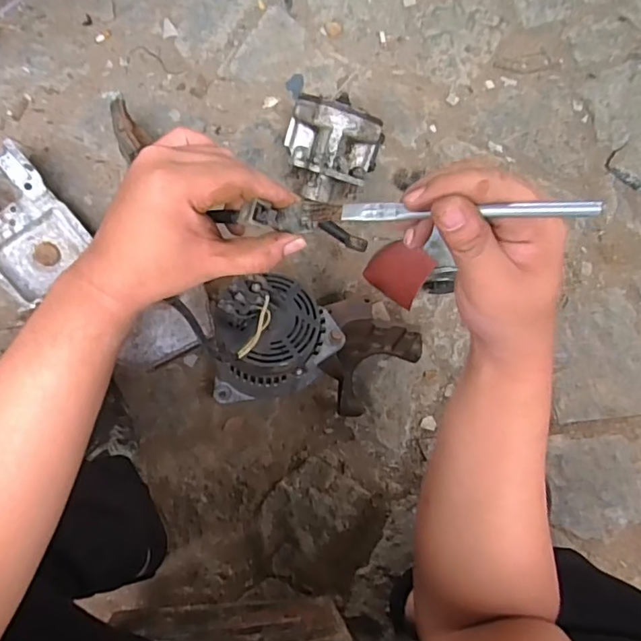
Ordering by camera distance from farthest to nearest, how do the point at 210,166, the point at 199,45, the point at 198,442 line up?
the point at 199,45, the point at 198,442, the point at 210,166

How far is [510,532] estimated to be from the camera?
0.37m

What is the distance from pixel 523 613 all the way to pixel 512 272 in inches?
9.73

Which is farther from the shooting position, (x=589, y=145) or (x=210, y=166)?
(x=589, y=145)

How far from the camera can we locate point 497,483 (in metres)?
0.37

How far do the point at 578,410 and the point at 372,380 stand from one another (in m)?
0.32

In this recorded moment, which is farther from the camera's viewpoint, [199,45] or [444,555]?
[199,45]

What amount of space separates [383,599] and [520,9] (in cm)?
95.6

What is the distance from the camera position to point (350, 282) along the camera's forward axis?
81.5cm

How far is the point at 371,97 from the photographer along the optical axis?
0.86m

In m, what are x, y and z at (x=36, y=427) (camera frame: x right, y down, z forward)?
(-0.168, 0.063, 0.310)

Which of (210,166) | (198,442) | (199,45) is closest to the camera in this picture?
(210,166)

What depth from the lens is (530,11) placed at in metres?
0.88

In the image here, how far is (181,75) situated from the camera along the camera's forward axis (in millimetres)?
835

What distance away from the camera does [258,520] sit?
28.62 inches

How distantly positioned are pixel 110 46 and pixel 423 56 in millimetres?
503

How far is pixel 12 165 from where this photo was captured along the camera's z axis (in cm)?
70.6

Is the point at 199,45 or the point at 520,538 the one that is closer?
the point at 520,538

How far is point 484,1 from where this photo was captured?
2.902 ft

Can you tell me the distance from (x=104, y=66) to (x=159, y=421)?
21.89 inches

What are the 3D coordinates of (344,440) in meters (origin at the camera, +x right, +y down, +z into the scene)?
(0.035, 0.177, 0.773)

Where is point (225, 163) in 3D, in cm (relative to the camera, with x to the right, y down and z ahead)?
(-5.8, -9.6, 32.0)

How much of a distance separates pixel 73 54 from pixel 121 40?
0.253ft
